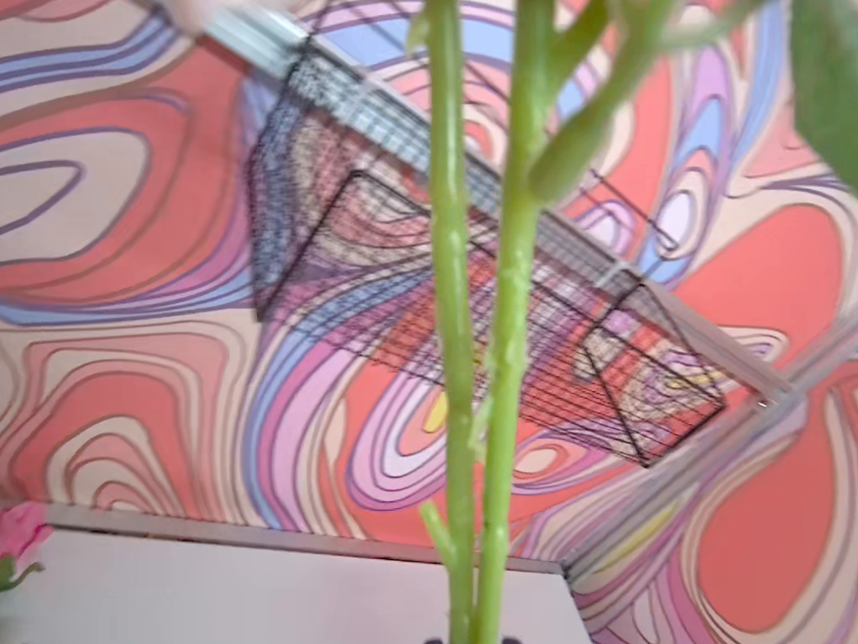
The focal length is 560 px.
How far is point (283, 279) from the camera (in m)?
0.464
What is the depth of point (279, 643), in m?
0.569
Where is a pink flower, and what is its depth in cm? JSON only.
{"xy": [13, 536], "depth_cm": 44.2}
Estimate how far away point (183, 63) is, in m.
0.362
